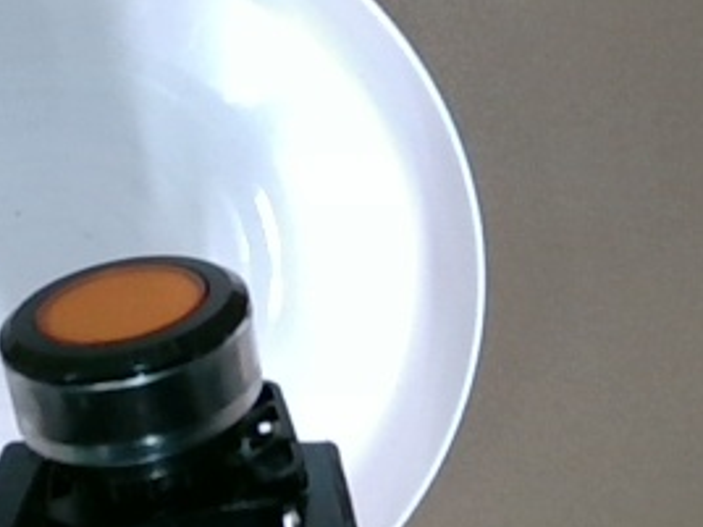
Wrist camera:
Prompt: dist the surface at <557, 184> to the surface at <289, 98> (centimeters)? Format: JSON
Response: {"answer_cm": 6.7}

Prompt: Depth check: which is nearer the camera, the surface at <90, 494> or the surface at <87, 9>? Format: JSON
Response: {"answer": "surface at <90, 494>"}

Prompt: what's the real distance the surface at <617, 452> to the surface at <609, 318>
Report lengths in centimeters. Format: JSON
Response: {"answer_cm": 3.6}

Prompt: Is the surface at <156, 187> more in the foreground than the surface at <617, 452>? Format: JSON
Response: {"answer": true}

